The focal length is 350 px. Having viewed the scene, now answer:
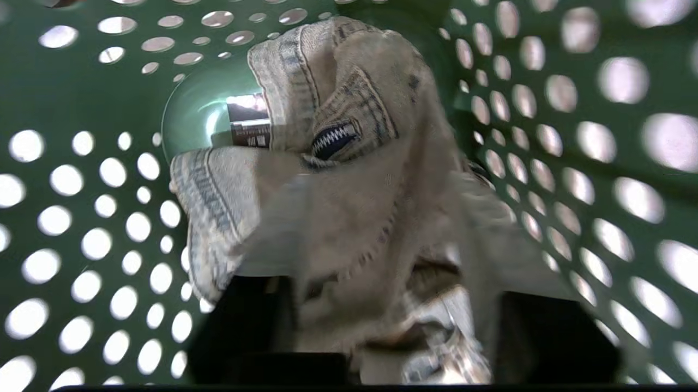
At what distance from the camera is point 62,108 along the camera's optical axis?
18.5cm

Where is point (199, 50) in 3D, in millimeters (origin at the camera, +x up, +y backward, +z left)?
(96, -227, 98)

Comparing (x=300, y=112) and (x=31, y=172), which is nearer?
(x=31, y=172)

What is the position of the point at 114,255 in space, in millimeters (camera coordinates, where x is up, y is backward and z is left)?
(-36, -214, 145)

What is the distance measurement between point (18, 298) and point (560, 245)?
27.5cm

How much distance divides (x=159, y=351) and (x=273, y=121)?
0.178 meters

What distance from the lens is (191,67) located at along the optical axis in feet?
0.806

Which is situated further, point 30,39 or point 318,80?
point 318,80

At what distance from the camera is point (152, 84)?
0.235m

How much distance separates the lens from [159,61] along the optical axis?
0.220 m

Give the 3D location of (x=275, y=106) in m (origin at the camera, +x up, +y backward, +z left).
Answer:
(0.067, -0.260, 0.056)

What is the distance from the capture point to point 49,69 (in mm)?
167

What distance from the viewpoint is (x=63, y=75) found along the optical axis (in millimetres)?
175

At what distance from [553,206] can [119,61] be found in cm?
25.6

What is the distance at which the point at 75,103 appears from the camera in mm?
190

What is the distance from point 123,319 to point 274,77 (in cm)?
18.4

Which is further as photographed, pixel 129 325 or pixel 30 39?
pixel 129 325

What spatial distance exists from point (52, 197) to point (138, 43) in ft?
0.313

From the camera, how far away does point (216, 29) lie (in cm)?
21.0

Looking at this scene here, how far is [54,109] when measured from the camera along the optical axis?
181mm
